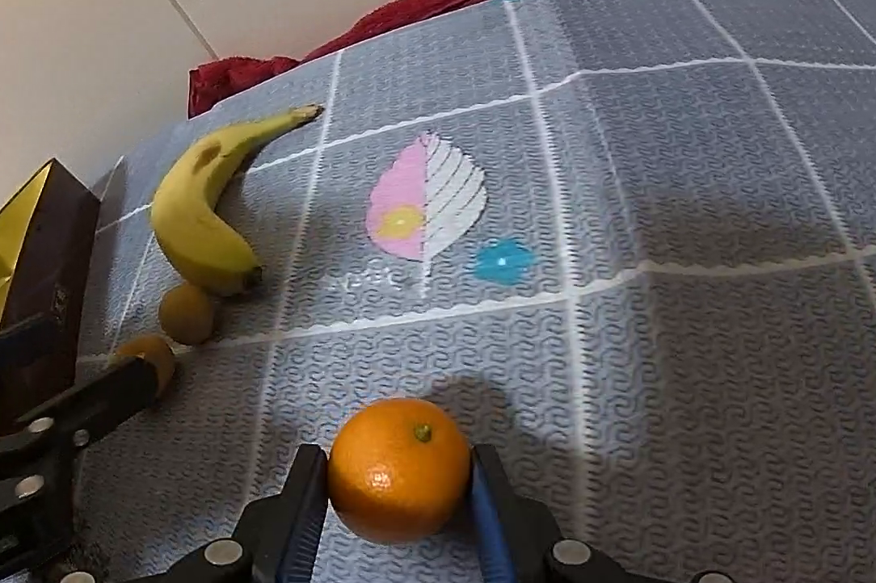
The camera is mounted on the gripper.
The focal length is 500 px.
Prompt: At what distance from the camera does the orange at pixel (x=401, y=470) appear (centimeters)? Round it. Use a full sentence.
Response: The orange at pixel (x=401, y=470) lies at roughly 9 cm from the camera.

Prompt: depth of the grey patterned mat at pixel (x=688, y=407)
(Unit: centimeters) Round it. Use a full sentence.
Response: The distance from the camera to the grey patterned mat at pixel (x=688, y=407) is 11 cm.

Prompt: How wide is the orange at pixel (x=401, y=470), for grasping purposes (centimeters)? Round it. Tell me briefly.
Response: The orange at pixel (x=401, y=470) measures 3 cm across.

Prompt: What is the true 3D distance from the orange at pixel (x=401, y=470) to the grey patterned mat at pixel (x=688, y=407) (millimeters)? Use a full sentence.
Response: Taking depth into account, the orange at pixel (x=401, y=470) and the grey patterned mat at pixel (x=688, y=407) are 72 mm apart.

